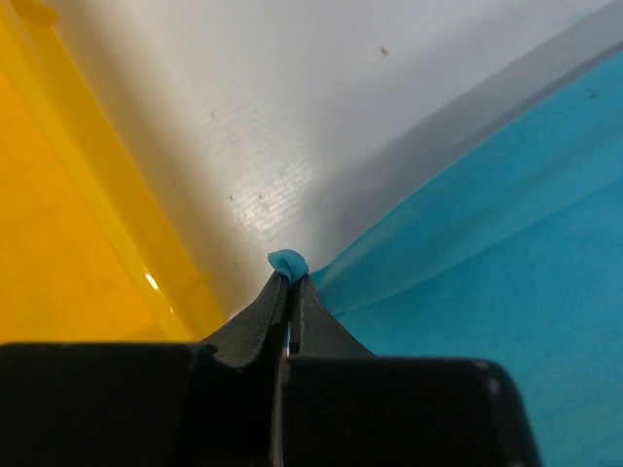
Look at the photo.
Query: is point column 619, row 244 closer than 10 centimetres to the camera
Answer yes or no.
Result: no
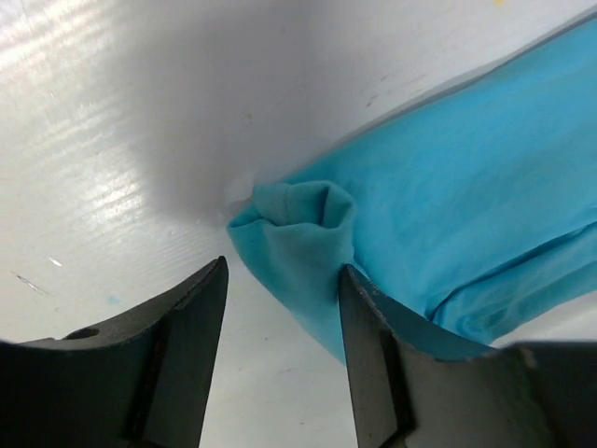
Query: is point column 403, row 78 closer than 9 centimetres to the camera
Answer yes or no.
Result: no
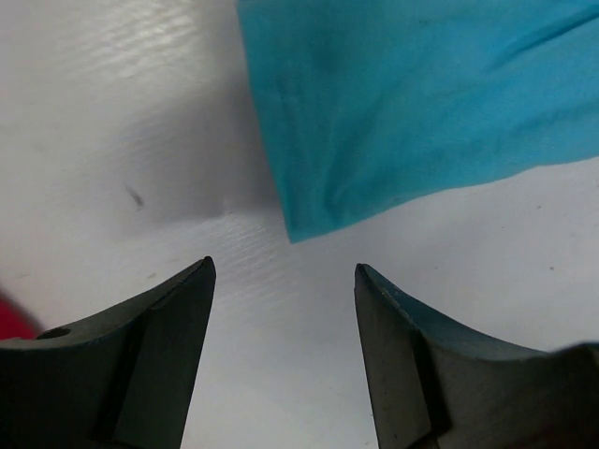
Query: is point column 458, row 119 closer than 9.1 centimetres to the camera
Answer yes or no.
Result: no
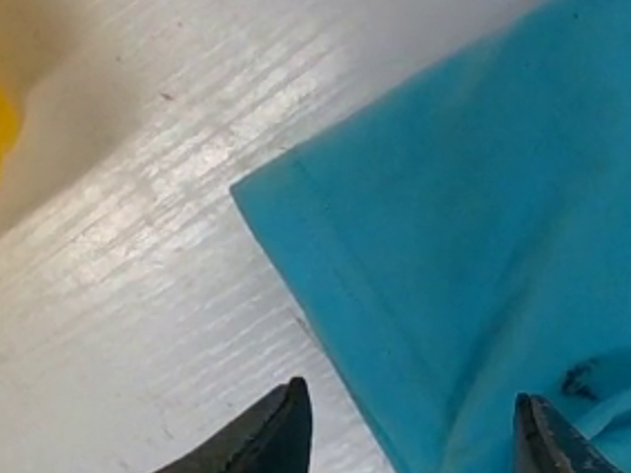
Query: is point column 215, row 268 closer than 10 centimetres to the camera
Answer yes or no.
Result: no
